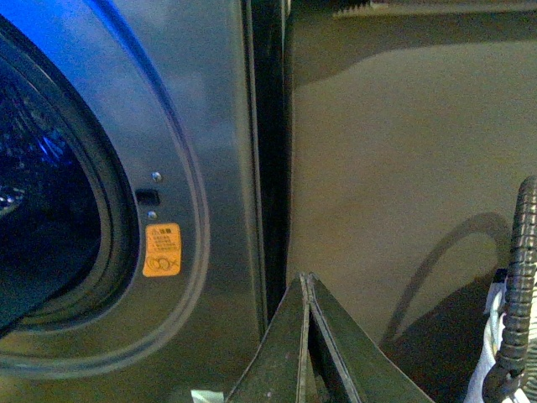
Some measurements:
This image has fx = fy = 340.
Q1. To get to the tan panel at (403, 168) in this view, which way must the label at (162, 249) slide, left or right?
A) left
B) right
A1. B

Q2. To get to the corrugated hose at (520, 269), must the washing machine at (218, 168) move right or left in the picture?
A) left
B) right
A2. B

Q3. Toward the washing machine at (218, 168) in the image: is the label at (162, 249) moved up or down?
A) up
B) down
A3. A

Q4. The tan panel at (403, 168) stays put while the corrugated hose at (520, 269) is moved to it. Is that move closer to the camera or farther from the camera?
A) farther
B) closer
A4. A

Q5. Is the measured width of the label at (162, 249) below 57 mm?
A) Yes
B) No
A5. A

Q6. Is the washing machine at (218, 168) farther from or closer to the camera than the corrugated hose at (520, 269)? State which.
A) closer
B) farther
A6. B

